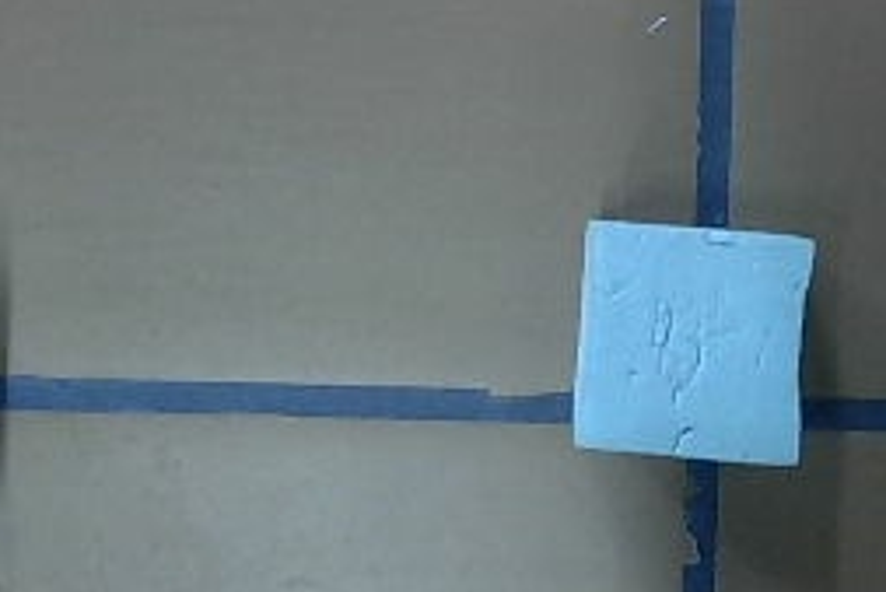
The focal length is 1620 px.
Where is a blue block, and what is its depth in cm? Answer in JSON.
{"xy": [688, 369], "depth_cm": 41.9}
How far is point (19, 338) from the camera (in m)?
0.476
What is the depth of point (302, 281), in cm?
47.6
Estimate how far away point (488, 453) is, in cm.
47.9
